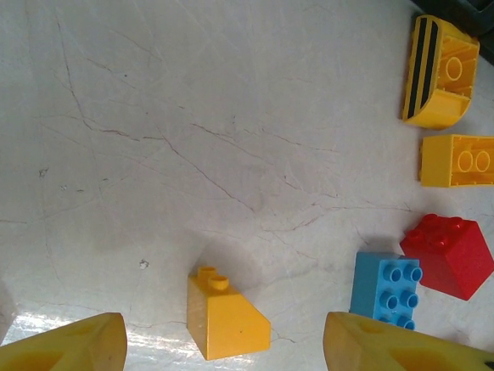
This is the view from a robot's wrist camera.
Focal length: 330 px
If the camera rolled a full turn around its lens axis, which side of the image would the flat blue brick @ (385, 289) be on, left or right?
right
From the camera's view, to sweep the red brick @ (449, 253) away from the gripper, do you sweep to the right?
yes
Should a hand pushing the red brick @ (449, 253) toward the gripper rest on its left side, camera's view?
no
